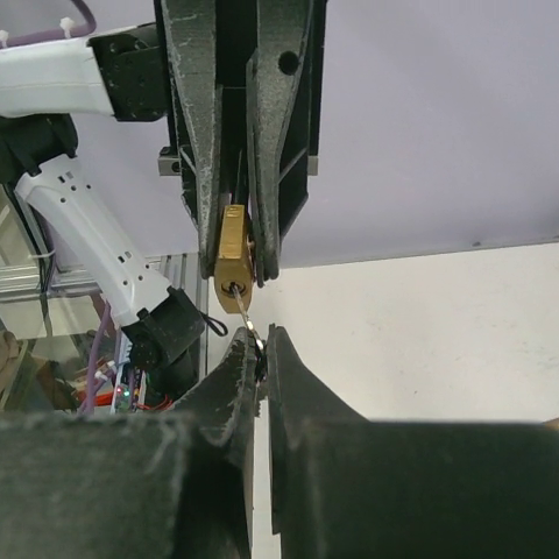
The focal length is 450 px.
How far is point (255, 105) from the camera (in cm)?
16.6
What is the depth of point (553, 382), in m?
0.59
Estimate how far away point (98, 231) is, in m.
0.49
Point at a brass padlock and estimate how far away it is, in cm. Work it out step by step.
Position in the image: (233, 270)
Edge pixels: (234, 205), (234, 313)
Apparent size = 313 − 205 = 108 px
True size ≈ 3.8 cm
Distance from the camera = focal length × true size ÷ apparent size = 450 × 3.8 ÷ 108 = 15.8 cm
